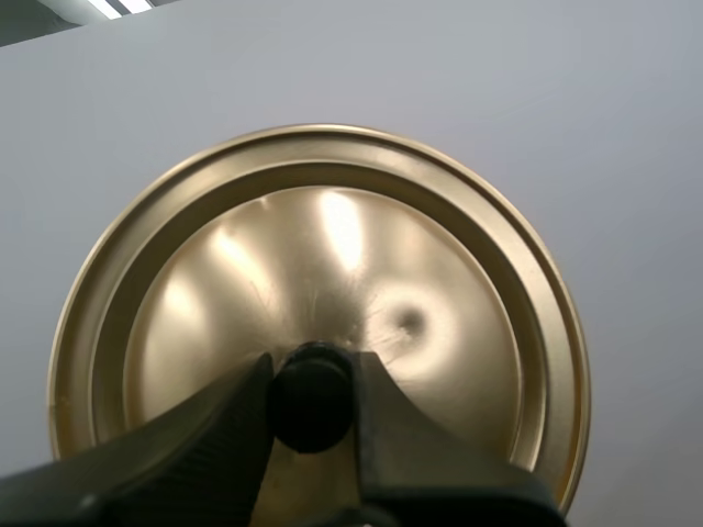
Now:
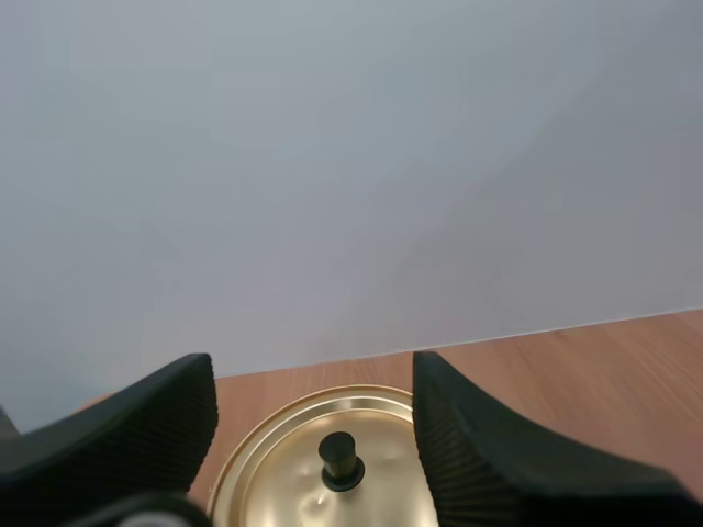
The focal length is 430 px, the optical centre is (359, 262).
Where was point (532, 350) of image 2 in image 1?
out of view
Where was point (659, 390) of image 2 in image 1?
out of view
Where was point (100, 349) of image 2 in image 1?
out of view
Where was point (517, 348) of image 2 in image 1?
out of view
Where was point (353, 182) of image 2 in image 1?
out of view
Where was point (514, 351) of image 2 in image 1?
out of view
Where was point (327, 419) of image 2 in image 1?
out of view
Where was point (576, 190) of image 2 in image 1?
out of view
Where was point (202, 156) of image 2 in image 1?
out of view
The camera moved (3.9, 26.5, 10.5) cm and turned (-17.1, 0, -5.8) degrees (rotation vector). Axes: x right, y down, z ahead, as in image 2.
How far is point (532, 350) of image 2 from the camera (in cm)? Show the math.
Same point in image 1: out of view, so can't triangulate
Depth ~ 45.1 cm
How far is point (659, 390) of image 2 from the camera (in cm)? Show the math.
Same point in image 1: out of view, so can't triangulate
Depth ~ 37.6 cm
